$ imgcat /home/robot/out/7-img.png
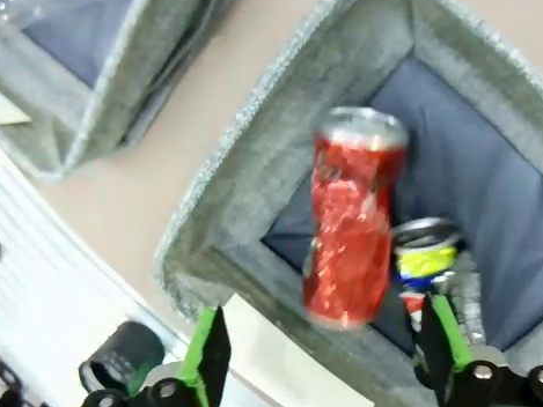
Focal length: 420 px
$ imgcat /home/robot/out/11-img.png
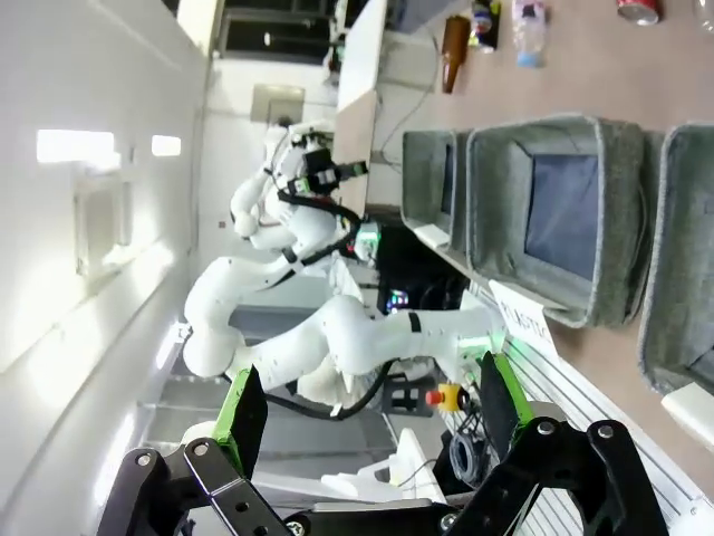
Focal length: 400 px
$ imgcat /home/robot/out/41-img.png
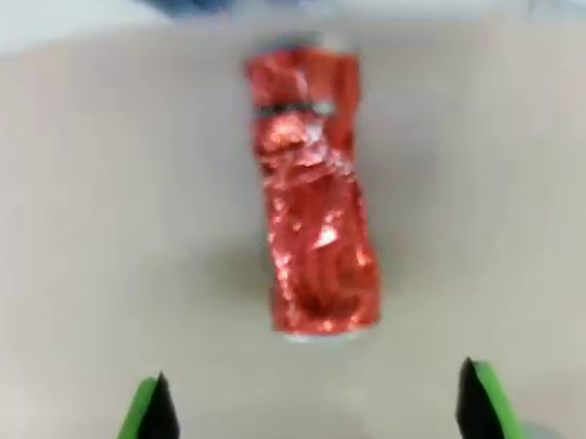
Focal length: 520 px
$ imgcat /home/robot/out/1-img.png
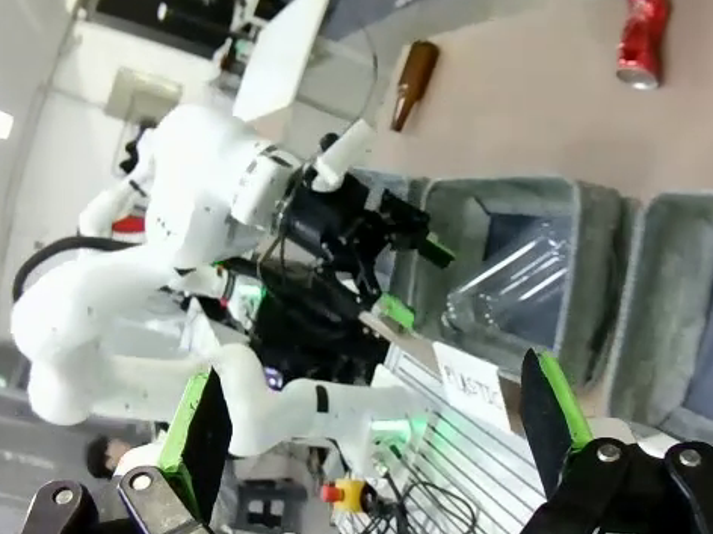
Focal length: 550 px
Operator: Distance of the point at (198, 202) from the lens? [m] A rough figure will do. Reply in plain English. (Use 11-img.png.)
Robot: 5.54 m from the camera.
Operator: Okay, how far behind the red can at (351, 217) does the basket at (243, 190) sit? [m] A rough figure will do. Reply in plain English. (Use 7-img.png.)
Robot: Something like 0.06 m.
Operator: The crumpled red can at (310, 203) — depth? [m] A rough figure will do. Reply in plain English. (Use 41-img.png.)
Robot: About 0.21 m from the camera.
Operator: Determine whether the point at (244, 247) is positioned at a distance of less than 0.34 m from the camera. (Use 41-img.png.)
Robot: Yes
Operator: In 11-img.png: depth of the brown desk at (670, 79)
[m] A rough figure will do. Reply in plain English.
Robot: The depth is 0.31 m.
